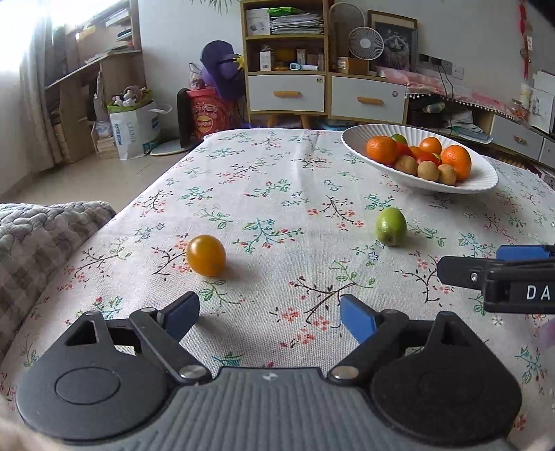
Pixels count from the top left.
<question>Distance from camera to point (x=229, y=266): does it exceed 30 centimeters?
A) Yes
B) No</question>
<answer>B) No</answer>
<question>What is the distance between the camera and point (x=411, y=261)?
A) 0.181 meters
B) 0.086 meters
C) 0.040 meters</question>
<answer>A) 0.181 meters</answer>
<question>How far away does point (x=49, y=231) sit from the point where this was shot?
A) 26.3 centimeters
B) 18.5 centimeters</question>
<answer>B) 18.5 centimeters</answer>
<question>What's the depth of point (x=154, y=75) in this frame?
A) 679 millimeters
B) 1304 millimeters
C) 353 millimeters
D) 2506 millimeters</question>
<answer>B) 1304 millimeters</answer>
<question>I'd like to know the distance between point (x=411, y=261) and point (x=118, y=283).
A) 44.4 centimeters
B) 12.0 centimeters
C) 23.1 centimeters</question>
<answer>C) 23.1 centimeters</answer>
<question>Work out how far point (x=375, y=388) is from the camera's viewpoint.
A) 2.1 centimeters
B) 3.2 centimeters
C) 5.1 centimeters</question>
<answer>C) 5.1 centimeters</answer>
